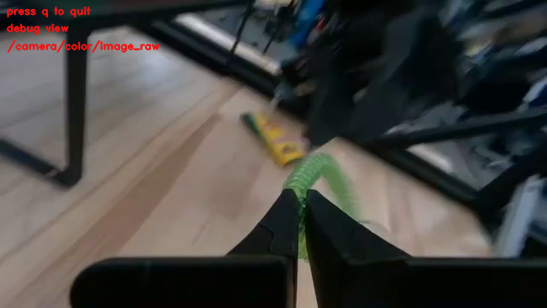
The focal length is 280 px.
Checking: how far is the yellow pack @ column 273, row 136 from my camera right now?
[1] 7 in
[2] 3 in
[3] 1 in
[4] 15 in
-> 4
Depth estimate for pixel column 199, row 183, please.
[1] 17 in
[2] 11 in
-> 2
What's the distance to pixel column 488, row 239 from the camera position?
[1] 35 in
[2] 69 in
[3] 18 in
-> 3
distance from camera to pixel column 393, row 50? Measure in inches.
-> 6 in
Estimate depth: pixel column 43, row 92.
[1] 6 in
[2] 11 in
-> 2
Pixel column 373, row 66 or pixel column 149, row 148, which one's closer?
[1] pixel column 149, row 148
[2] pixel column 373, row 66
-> 2
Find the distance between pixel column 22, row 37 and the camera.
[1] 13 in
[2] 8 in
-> 1
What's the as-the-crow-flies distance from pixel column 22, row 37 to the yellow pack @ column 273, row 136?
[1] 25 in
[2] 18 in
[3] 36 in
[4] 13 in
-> 4
